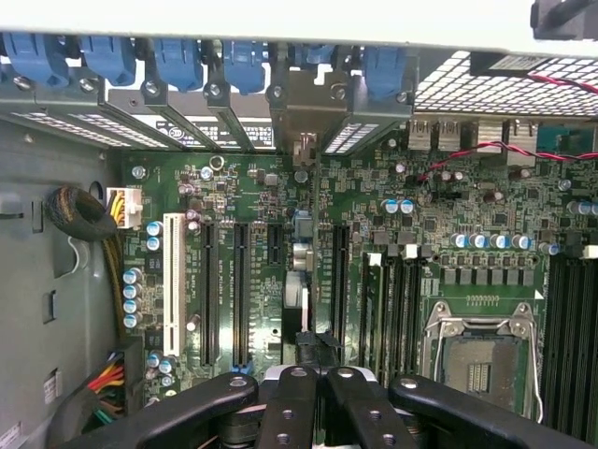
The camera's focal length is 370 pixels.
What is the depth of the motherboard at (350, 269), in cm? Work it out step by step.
Physical size: about 27.3 cm
Opposite edges: (125, 259), (548, 278)
Apparent size = sqrt((548 - 125)^2 + (278 - 259)^2) = 423 px
Depth = focal length * physical size / apparent size = 370 * 27.3 / 423 = 23.9 cm
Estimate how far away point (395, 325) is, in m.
0.236
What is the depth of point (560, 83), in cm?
12.2
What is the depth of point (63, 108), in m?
0.123
